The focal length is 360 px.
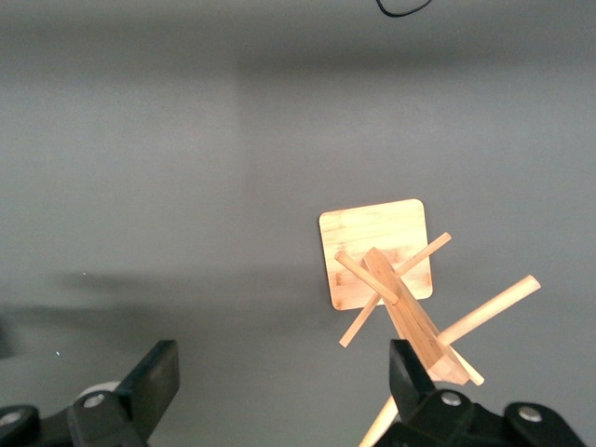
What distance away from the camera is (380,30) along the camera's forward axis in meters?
0.53

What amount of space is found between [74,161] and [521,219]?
2.343 feet

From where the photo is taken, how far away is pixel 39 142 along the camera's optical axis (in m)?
0.57

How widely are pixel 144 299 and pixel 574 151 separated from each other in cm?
71.9

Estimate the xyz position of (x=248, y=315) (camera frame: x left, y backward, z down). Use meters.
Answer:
(0.087, -0.599, 0.150)

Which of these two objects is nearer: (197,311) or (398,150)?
(398,150)

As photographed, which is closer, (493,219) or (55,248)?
(493,219)

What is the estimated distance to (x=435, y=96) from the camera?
537 millimetres

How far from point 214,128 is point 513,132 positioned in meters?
0.46

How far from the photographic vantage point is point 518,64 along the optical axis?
52.6 cm

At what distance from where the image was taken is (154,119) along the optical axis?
559 millimetres

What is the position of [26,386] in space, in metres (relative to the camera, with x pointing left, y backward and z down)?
(0.487, -0.635, 0.286)

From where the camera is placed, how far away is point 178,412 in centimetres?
63.1

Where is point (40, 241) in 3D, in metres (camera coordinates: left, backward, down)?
(0.434, -0.596, 0.028)

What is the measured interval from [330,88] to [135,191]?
34.6 cm

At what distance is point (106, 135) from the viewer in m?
0.57

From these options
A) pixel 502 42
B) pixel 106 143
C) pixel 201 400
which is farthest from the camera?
pixel 201 400

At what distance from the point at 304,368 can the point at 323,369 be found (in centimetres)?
3.2

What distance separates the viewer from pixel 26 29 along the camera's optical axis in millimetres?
548

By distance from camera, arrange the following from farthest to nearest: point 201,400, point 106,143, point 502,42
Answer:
1. point 201,400
2. point 106,143
3. point 502,42

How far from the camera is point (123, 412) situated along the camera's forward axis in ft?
0.33

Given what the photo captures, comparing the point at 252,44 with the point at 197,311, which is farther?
the point at 197,311

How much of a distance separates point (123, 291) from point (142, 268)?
55 mm
